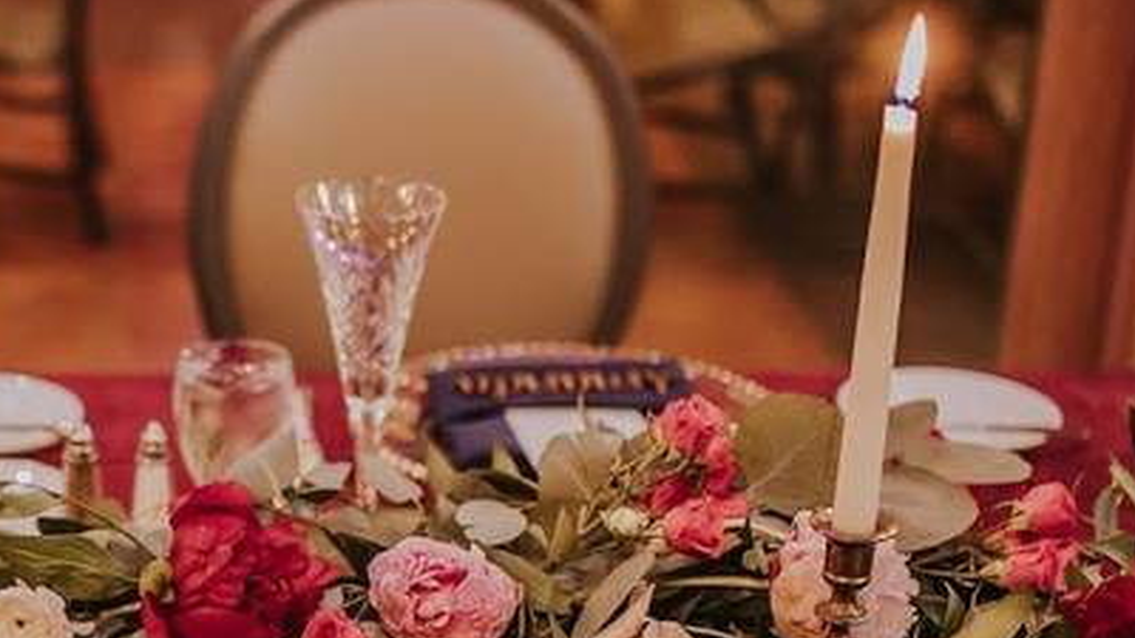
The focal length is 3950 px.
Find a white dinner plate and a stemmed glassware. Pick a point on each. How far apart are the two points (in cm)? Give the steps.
White dinner plate: at (977, 406), depth: about 310.3 cm
Stemmed glassware: at (370, 299), depth: about 288.9 cm
Offset in the image plane: about 50.0 cm
Depth offset = 310.3 - 288.9 = 21.4 cm
Straight-line distance = sqrt(offset in the image plane^2 + depth offset^2) = sqrt(50.0^2 + 21.4^2) = 54.4 cm
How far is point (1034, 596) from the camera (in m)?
2.463
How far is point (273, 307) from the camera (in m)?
3.664
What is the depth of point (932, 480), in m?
2.527
